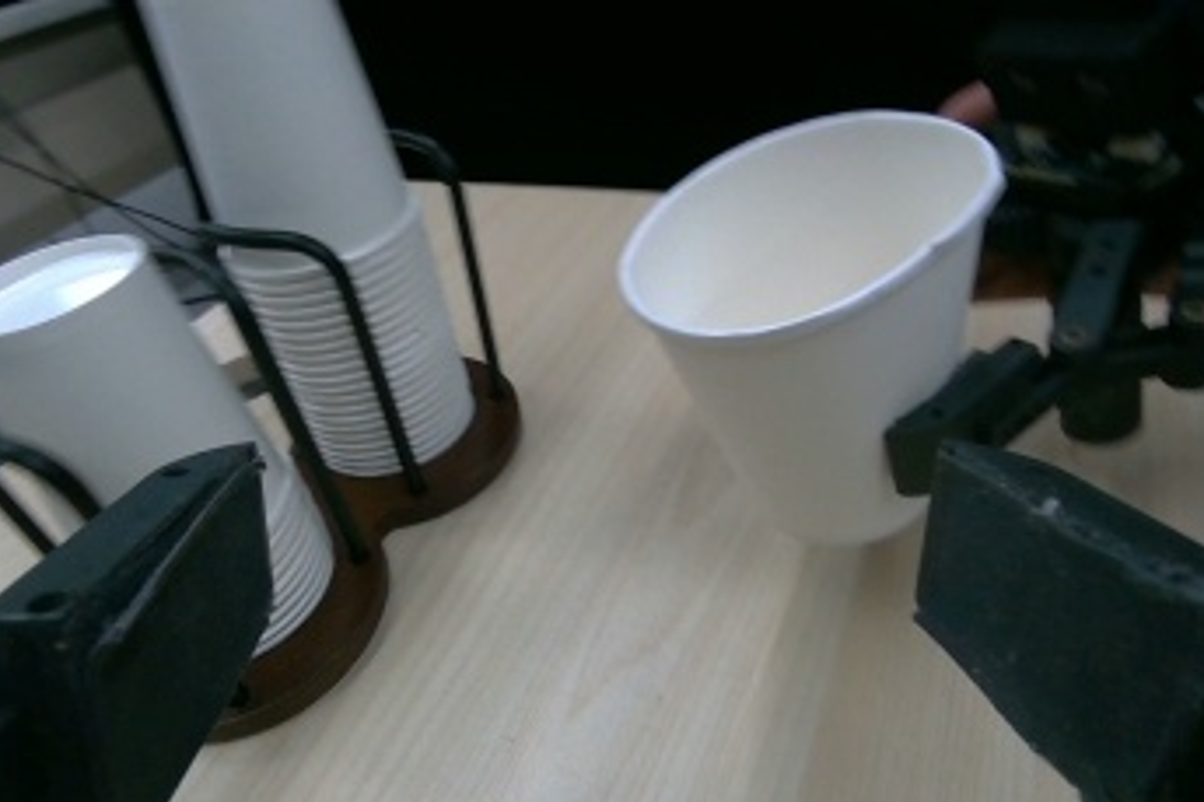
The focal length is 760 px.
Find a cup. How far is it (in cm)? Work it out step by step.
Position in the image: (799, 253)
Endpoints: (750, 479), (838, 112)
Span in pixels = sqrt((838 - 750)^2 + (479 - 112)^2) = 377 px
Actual span: about 9.3 cm
Distance = focal length * actual span / span in pixels = 760 * 9.3 / 377 = 18.7 cm
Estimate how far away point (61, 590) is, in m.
0.061
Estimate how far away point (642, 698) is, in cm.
23.8
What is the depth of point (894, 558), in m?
0.263
